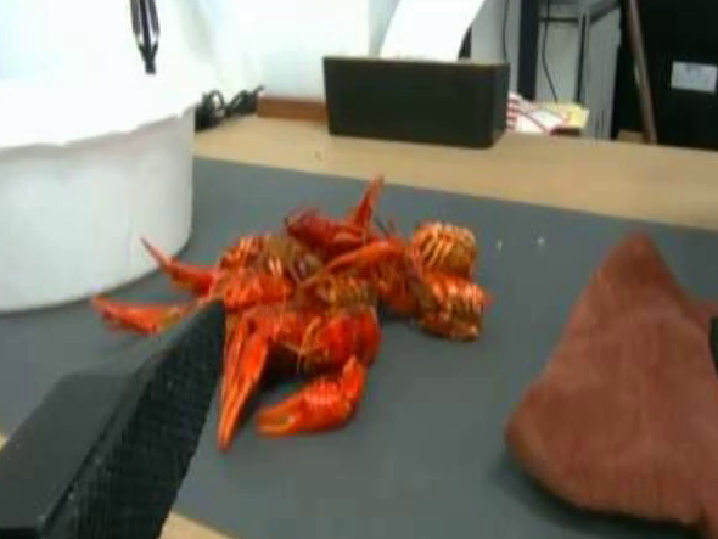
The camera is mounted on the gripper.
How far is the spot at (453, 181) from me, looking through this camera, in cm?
about 63.5 centimeters
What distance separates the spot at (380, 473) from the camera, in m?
about 0.271 meters
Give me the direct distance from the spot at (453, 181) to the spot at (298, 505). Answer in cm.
about 42.4 centimeters
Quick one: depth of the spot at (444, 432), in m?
about 0.290 meters
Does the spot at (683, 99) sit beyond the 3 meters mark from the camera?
no
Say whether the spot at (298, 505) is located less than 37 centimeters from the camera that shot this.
yes
